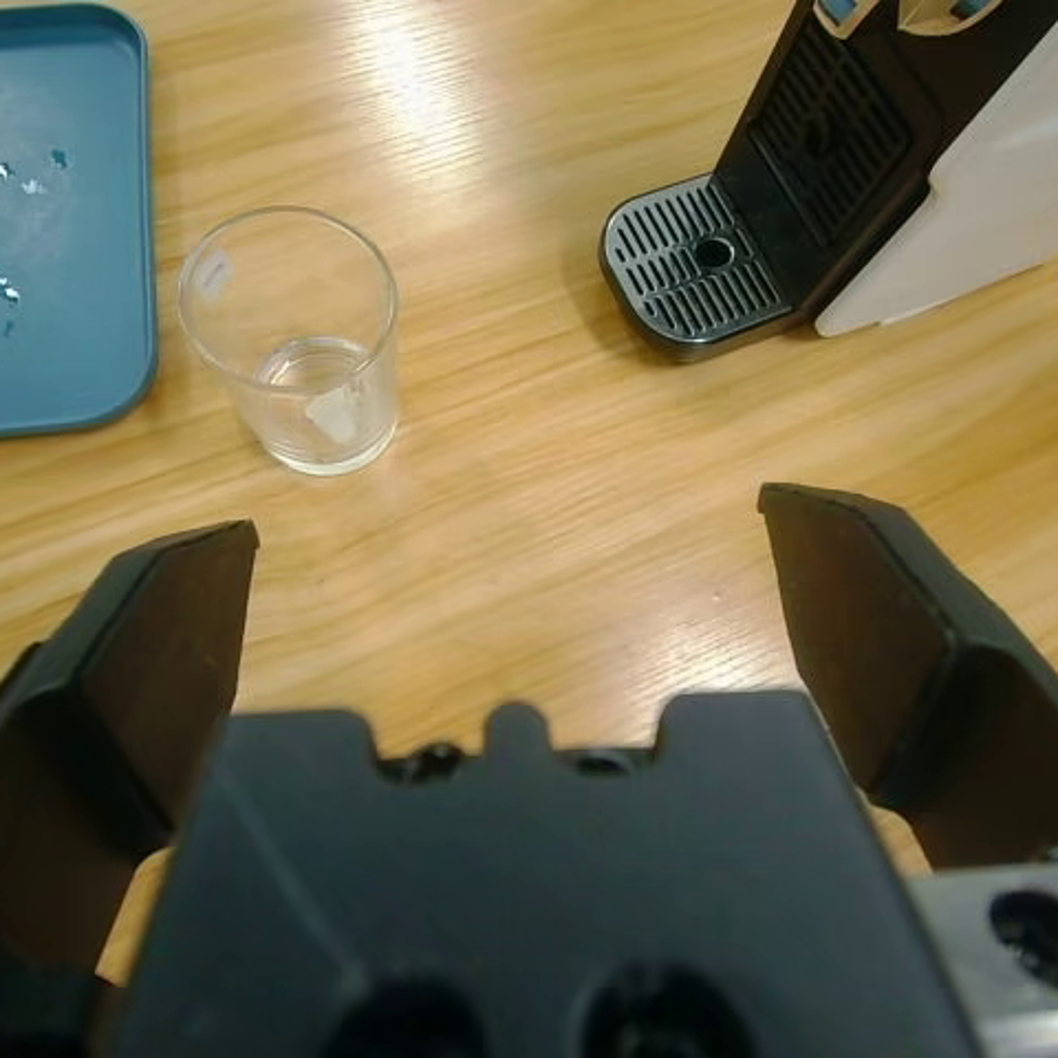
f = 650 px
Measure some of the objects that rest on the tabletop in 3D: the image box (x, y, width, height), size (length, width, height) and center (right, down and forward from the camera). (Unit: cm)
clear glass cup: [179, 207, 220, 269], [8.6, 7.6, 7.9], [-9.1, -7.3, 26.6] cm

